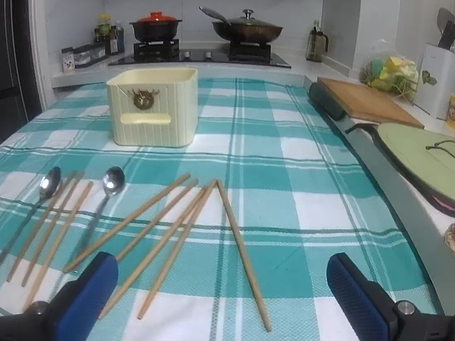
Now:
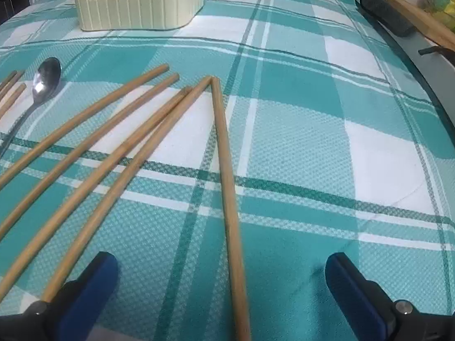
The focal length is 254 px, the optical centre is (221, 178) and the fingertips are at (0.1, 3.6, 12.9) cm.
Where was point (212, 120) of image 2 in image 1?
[221, 203]
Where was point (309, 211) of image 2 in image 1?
[276, 237]
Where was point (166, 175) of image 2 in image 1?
[204, 229]
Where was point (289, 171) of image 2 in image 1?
[264, 221]
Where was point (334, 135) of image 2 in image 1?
[287, 201]
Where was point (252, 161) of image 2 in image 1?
[245, 219]
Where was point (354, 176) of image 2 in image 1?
[299, 219]
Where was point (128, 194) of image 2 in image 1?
[188, 239]
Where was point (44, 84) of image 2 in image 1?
[114, 183]
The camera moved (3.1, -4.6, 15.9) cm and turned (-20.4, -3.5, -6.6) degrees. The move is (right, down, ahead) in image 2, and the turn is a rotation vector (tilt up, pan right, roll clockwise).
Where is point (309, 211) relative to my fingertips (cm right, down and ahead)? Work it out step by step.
In image 1: (276, 237)
Lens distortion: small
Corrected for the turn = (276, 237) rotated by (20.4, 3.5, 6.6) degrees = (289, 153)
Disparity in y = 153 - 211 = -58 px
Pixels from centre = 153 - 178 = -25 px
Depth = (focal length * move down - pixels from centre * move ahead) / disparity = (254 * (-4.6) - (-25) * 15.9) / (-58) = (-1168.4 - (-397.5)) / (-58) = -770.9 / (-58) = 13.3 cm
Right of the camera ~ 4.8 cm
Down from the camera ~ 1.8 cm
Offset = (right, down, depth) - fingertips = (4.8, 1.8, 13.3) - (0.1, 3.6, 12.9) = (4.7, -1.8, 0.4) cm
Would the fingertips close on that exact spot? maybe
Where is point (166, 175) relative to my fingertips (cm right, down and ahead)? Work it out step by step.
In image 1: (204, 229)
Lens distortion: small
Corrected for the turn = (204, 229) rotated by (20.4, 3.5, 6.6) degrees = (219, 136)
Disparity in x = 219 - 166 = 53 px
Pixels from centre = 219 - 221 = -2 px
Depth = (focal length * move right - pixels from centre * move ahead) / disparity = (254 * 3.1 - (-2) * 15.9) / 53 = (787.4 - (-31.8)) / 53 = 819.2 / 53 = 15.5 cm
Right of the camera = (x - centre x) * depth / focal length = (166 - 221) * 15.5 / 254 = -3.4 cm
Down from the camera = (y - centre y) * depth / focal length = (175 - 178) * 15.5 / 254 = -0.2 cm
Offset = (right, down, depth) - fingertips = (-3.4, -0.2, 15.5) - (0.1, 3.6, 12.9) = (-3.5, -3.8, 2.6) cm
Would the fingertips close on that exact spot? no
